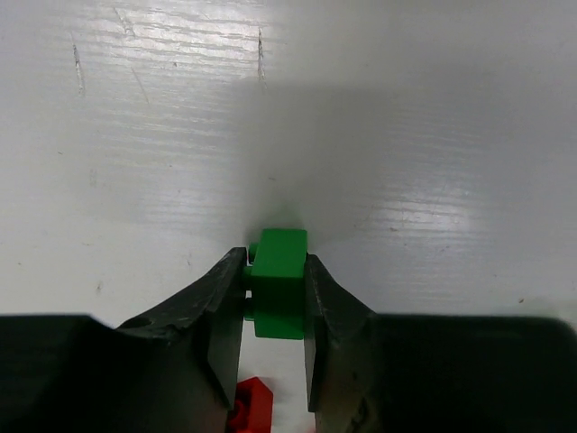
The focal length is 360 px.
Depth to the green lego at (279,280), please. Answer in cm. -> Estimated at 12.5 centimetres.
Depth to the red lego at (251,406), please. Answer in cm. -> Estimated at 19.1 centimetres.
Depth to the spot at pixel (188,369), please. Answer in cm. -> Estimated at 6.2 centimetres.
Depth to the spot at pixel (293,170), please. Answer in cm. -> Estimated at 14.0 centimetres.
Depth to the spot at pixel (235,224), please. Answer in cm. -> Estimated at 15.3 centimetres.
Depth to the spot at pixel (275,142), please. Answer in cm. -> Estimated at 13.4 centimetres.
